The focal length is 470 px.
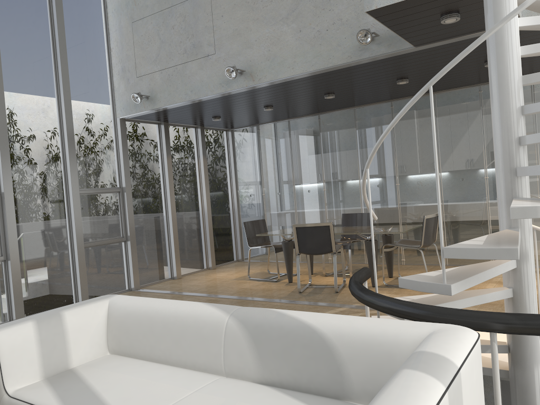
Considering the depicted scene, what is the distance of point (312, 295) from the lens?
19.7ft

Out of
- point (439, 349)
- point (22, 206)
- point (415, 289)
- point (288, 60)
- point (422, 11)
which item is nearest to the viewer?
point (439, 349)

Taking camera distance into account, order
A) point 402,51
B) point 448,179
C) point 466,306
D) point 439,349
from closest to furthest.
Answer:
point 439,349, point 466,306, point 402,51, point 448,179

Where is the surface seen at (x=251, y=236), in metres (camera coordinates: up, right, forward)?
(-0.55, -0.30, 7.55)

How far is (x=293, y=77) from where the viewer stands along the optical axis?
545 cm

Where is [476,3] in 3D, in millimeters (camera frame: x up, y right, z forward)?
(1541, 1607, 3630)

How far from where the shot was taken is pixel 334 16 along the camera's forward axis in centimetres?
511

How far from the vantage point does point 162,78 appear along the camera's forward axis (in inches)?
262

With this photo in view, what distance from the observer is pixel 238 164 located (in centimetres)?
948

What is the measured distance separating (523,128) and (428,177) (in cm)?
439

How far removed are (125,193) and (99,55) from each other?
7.01ft

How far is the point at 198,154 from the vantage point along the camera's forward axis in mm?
8781

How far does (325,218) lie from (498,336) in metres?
4.62

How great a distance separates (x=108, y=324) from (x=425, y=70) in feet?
15.1

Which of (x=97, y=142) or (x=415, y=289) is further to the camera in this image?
(x=97, y=142)

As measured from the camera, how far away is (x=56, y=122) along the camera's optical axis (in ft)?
21.2

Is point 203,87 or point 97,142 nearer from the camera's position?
point 203,87

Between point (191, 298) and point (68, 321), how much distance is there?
3485 mm

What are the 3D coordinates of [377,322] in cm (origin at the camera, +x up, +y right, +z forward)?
(-57, 51, 221)

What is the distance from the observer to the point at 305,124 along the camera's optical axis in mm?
8531

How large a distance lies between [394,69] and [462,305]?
3433 millimetres

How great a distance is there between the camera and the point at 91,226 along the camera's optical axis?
683 centimetres
